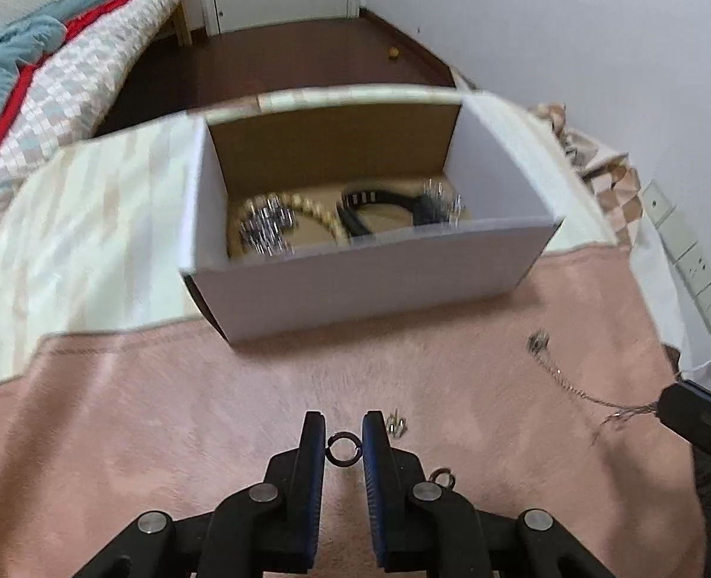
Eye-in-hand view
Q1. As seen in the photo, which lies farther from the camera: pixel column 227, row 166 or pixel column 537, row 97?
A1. pixel column 537, row 97

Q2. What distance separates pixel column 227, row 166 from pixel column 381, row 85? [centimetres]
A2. 128.7 cm

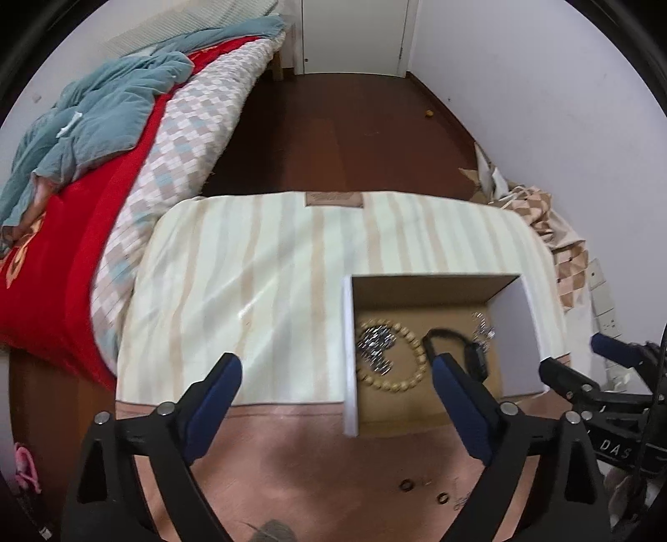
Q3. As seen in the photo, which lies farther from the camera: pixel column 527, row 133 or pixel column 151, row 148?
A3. pixel column 527, row 133

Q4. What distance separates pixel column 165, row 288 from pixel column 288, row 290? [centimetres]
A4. 15.3 cm

